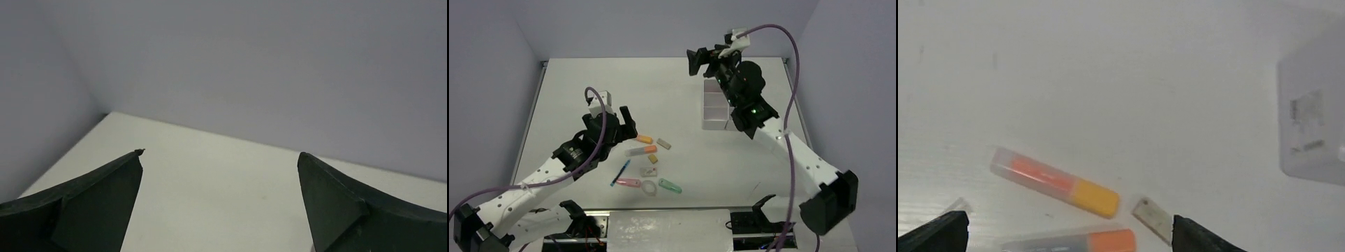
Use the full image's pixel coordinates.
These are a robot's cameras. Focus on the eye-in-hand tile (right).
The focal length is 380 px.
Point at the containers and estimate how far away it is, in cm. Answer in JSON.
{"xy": [1327, 115], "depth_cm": 36.6}
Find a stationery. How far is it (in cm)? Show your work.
Pixel: (1054, 180)
Endpoints: (992, 158), (1118, 207)
Span in pixels = √((1118 - 992)² + (207 - 158)²) = 135 px
True span ≈ 11.8 cm
Distance from the camera = focal length · true span / span in pixels = 380 · 11.8 / 135 = 33.2 cm
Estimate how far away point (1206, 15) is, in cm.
43.0
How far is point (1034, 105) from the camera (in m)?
0.354
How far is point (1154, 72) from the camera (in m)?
0.396
